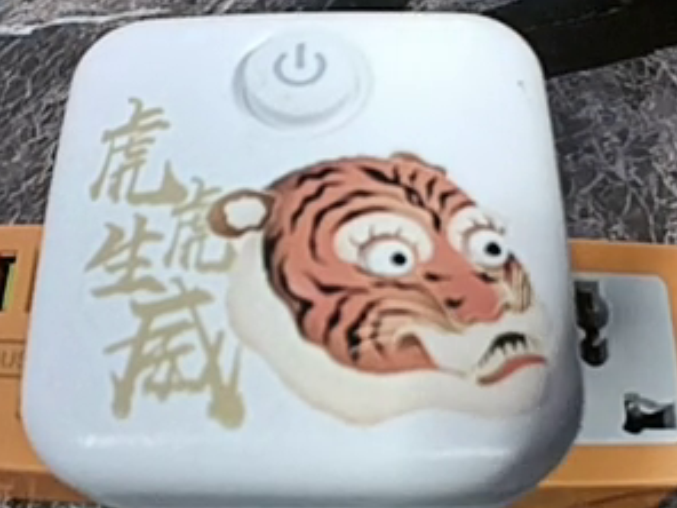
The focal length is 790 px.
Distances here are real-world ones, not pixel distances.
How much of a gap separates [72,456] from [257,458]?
0.018 metres

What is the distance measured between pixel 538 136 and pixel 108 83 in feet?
0.161

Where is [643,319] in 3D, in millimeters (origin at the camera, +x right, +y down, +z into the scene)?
(55, 11, 135)

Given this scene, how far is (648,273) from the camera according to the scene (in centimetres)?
13.8

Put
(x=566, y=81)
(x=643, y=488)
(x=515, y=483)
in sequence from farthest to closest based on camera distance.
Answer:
(x=566, y=81) → (x=643, y=488) → (x=515, y=483)

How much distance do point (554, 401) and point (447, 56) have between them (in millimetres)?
41

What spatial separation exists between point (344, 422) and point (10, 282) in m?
0.102

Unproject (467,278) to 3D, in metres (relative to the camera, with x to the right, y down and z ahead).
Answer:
(0.013, 0.002, 0.075)

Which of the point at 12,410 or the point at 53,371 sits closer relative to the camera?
the point at 53,371

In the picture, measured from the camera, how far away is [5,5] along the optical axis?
0.750 feet

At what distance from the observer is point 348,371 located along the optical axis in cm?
7.2

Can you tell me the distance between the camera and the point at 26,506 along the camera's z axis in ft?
0.495

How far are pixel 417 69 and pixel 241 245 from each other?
29 mm

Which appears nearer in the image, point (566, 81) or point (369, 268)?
point (369, 268)

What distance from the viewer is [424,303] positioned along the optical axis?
0.244 ft

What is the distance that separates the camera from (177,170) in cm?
8.2

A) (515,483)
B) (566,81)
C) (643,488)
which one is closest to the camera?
(515,483)

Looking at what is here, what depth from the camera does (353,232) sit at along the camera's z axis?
7.8 centimetres

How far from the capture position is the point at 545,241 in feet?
0.255

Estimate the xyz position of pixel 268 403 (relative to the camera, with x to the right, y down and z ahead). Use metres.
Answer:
(-0.006, 0.014, 0.071)

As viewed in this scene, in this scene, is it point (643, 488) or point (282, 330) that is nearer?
point (282, 330)

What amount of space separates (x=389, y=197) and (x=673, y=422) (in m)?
0.079

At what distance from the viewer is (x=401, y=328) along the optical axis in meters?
0.073
